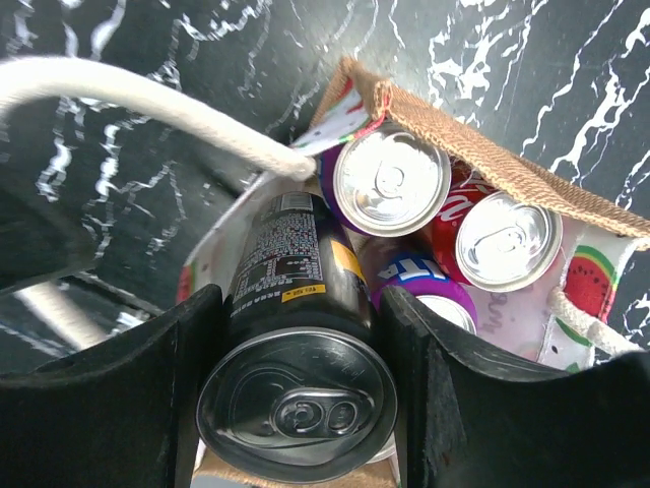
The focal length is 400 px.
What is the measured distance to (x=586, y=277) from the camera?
184 millimetres

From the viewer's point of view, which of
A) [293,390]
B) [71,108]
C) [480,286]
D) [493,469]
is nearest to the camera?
[493,469]

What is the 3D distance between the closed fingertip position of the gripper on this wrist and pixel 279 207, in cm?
5.1

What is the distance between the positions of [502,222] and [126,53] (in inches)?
10.09

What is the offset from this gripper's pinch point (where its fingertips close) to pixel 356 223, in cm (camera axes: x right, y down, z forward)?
(2.3, -2.8, 3.7)

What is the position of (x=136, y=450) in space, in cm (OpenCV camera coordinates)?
(-3.6, 3.8, 7.5)

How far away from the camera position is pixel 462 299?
21.1cm

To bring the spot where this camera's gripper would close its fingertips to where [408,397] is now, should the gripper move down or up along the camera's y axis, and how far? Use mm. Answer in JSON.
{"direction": "down", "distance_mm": 24}

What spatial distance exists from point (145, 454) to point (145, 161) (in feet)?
0.823

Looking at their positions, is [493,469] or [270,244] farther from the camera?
[270,244]

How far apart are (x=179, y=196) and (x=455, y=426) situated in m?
0.267

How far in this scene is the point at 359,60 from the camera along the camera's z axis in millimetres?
269

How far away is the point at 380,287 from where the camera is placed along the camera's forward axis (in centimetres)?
22.2

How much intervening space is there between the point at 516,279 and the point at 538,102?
0.510 ft

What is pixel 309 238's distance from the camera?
0.150 metres

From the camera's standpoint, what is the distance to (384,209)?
18.6 centimetres

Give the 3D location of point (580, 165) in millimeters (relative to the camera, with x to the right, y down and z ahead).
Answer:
(192, -62, 299)

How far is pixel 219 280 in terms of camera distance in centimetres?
19.4

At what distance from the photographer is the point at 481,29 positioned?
10.42 inches

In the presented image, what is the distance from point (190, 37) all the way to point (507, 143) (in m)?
0.233

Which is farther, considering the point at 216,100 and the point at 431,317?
the point at 216,100

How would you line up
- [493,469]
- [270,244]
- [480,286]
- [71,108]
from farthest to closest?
[71,108]
[480,286]
[270,244]
[493,469]

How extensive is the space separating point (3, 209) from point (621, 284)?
1.358 ft

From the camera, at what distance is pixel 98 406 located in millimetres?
61

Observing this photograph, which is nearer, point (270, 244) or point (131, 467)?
point (131, 467)

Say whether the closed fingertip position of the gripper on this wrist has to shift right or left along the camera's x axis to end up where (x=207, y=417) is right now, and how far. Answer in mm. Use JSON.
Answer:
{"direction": "left", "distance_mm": 23}

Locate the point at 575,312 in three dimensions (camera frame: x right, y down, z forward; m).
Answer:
(0.118, 0.031, 0.187)
